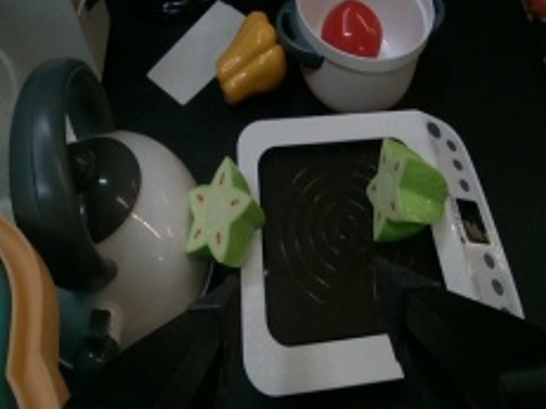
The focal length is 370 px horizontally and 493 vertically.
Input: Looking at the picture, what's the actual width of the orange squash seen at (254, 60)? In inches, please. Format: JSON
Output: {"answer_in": 2.2}
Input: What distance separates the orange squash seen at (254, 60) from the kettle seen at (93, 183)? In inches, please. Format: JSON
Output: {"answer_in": 6.3}
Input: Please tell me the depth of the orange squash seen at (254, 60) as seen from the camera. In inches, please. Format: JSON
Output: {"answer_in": 12.3}
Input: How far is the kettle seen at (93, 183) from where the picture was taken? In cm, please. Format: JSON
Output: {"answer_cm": 19.8}
